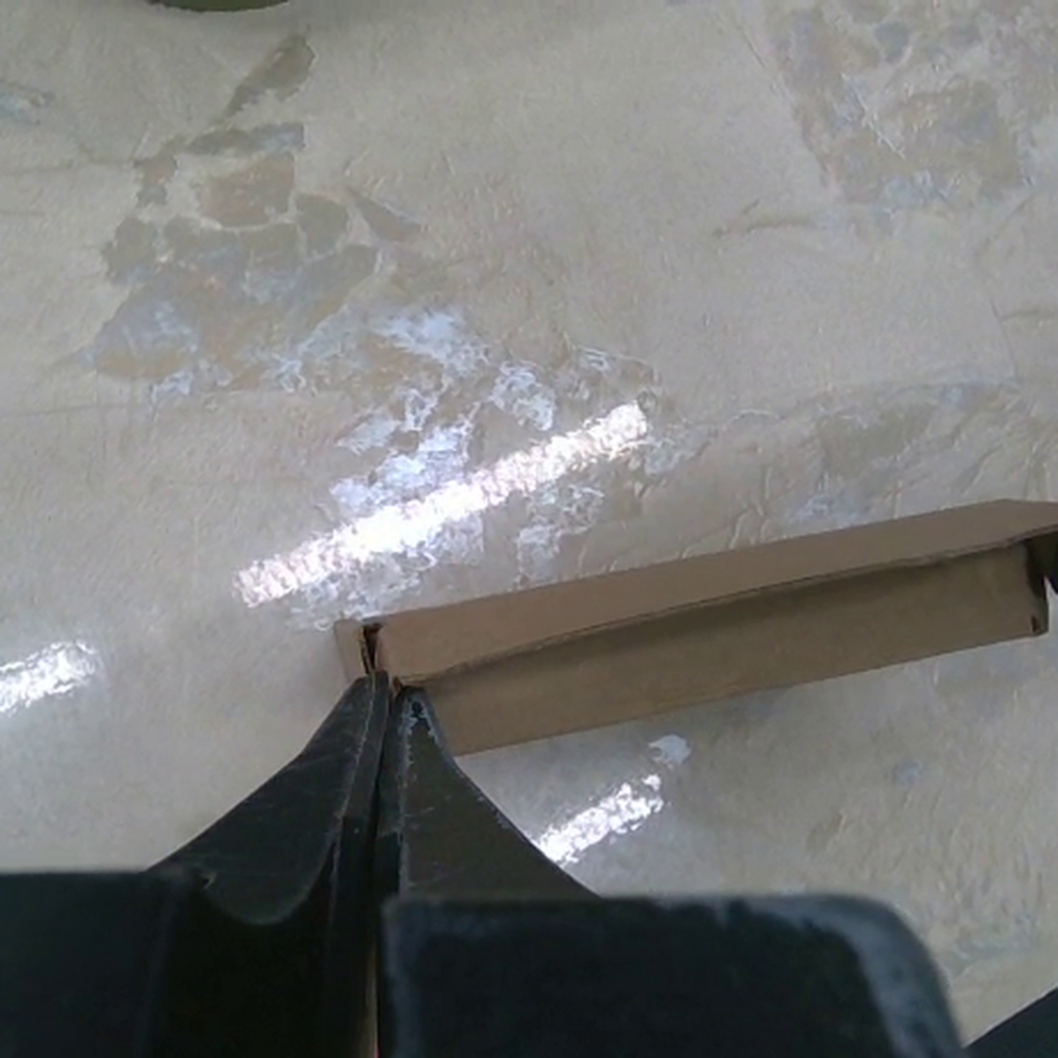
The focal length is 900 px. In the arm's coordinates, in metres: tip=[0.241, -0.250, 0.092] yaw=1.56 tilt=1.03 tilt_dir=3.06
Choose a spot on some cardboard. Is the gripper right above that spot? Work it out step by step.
Cardboard: pixel (626, 645)
Where the gripper would land: (368, 713)
Error right in the image ≈ 0.041 m
Error up in the image ≈ 0.011 m
Image right, in the arm's axes = (cos(yaw), sin(yaw)) = (cos(1.56), sin(1.56)) = (0.011, 1.000)
Image up, in the arm's axes = (-sin(yaw), cos(yaw)) = (-1.000, 0.011)
Move = error right × image right + error up × image up = 0.041 × (0.011, 1.000) + 0.011 × (-1.000, 0.011) = (-0.011, 0.041) m
Target = tip + move = (0.241, -0.250) + (-0.011, 0.041) = (0.230, -0.209) m
Length of the move = √((-0.011)² + 0.041²) = 0.042 m
Lined up (within 0.02 m)? 0.042 ≥ 0.02, so no
